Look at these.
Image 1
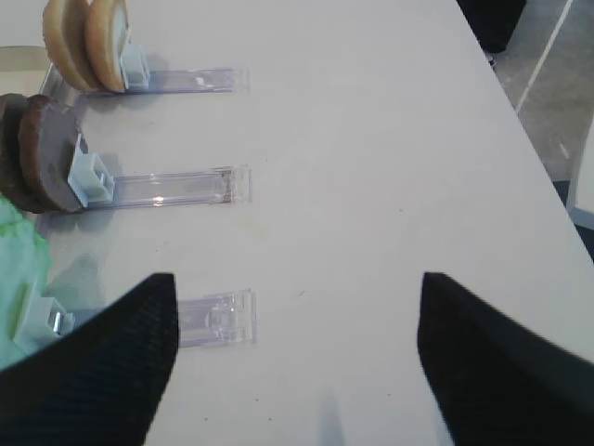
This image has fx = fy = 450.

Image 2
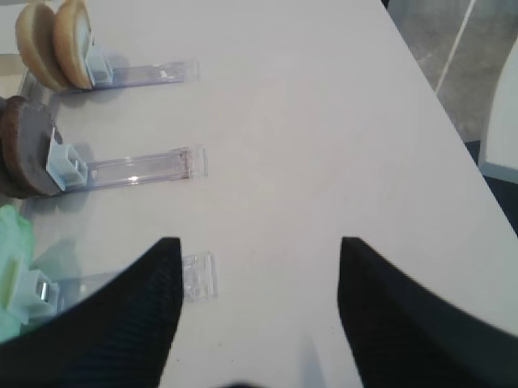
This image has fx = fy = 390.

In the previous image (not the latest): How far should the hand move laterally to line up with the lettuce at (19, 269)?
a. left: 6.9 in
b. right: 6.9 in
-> a. left: 6.9 in
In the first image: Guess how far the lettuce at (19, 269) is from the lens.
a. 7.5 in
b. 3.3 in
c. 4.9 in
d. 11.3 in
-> d. 11.3 in
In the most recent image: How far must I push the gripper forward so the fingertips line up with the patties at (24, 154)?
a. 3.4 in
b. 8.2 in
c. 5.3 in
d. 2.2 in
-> b. 8.2 in
